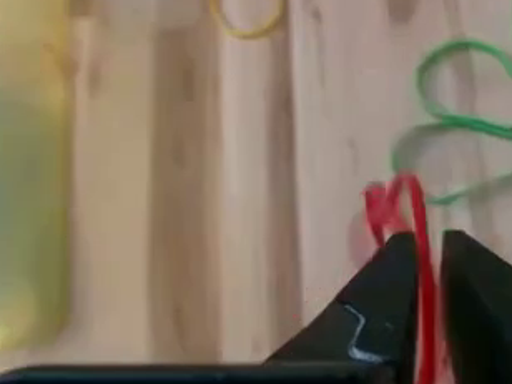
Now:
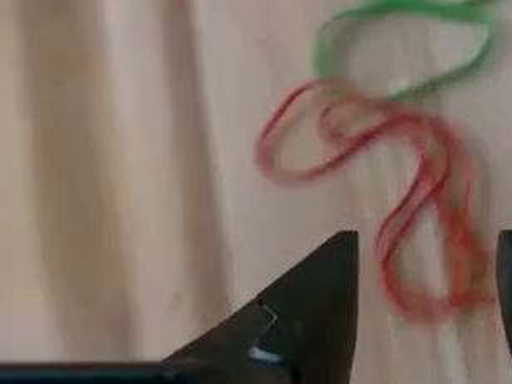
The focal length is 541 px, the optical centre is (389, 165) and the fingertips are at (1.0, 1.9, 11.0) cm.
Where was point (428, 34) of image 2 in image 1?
[482, 149]
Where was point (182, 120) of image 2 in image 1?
[279, 199]
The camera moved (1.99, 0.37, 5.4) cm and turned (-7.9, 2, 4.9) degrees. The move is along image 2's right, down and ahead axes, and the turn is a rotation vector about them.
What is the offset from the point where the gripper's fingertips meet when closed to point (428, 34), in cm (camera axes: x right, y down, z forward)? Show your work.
Same point in image 1: (482, 149)
Lens distortion: small
Corrected for the turn = (482, 149) rotated by (7.9, -2, -4.9) degrees = (459, 67)
Parallax in y = 67 - 34 = 33 px
Pixels from centre = 67 - 165 = -98 px
Depth = (focal length * move down - pixels from centre * move ahead) / parallax = (541 * 0.37 - (-98) * 5.4) / 33 = (200.17 - (-529.2)) / 33 = 729.37 / 33 = 22.1 cm
Right of the camera = (x - centre x) * depth / focal length = (428 - 389) * 22.1 / 541 = 1.6 cm
Down from the camera = (y - centre y) * depth / focal length = (34 - 165) * 22.1 / 541 = -5.4 cm
From the fingertips = (right, down, depth) - fingertips = (1.6, -5.4, 22.1) - (1.0, 1.9, 11.0) = (0.6, -7.3, 11.1) cm
Between the fingers? no
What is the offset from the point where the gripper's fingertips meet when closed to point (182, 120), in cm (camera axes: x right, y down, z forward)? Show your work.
Same point in image 1: (279, 199)
Lens distortion: small
Corrected for the turn = (279, 199) rotated by (7.9, -2, -4.9) degrees = (259, 135)
Parallax in x = 259 - 182 = 77 px
Pixels from centre = 259 - 389 = -130 px
Depth = (focal length * move right - pixels from centre * move ahead) / parallax = (541 * 1.99 - (-130) * 5.4) / 77 = (1076.59 - (-702)) / 77 = 1778.59 / 77 = 23.1 cm
Right of the camera = (x - centre x) * depth / focal length = (182 - 389) * 23.1 / 541 = -8.8 cm
Down from the camera = (y - centre y) * depth / focal length = (120 - 165) * 23.1 / 541 = -1.9 cm
From the fingertips = (right, down, depth) - fingertips = (-8.8, -1.9, 23.1) - (1.0, 1.9, 11.0) = (-9.8, -3.8, 12.1) cm
Between the fingers? no
